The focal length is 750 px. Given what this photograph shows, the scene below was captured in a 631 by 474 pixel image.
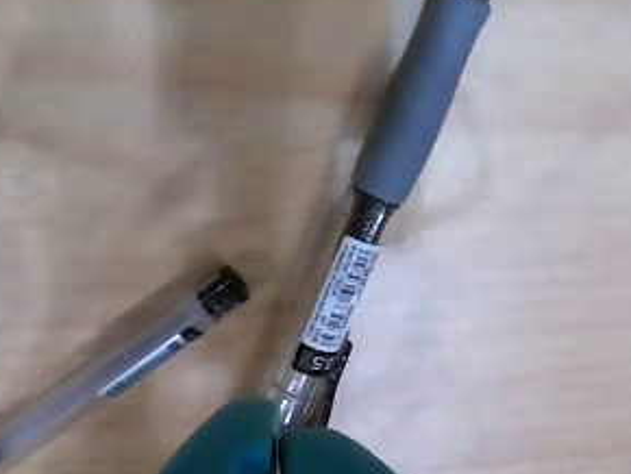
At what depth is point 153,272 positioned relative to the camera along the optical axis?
0.145 meters

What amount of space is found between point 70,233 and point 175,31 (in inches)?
1.72

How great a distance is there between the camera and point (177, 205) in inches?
5.67

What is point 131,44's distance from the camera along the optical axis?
0.140 m

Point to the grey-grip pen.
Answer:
(394, 164)

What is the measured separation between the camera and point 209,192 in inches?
5.68

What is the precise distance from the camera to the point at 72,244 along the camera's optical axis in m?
0.143

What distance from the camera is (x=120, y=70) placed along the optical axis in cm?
14.0

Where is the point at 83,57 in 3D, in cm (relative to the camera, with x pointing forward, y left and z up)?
(13.9, 4.4, 3.4)

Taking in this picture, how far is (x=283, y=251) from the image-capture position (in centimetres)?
14.7

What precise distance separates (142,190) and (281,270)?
31 mm

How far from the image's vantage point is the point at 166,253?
145 millimetres

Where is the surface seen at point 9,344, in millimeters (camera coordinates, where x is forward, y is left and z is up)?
(144, 61, -22)

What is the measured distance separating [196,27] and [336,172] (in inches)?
1.50

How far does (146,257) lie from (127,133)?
2.4 cm
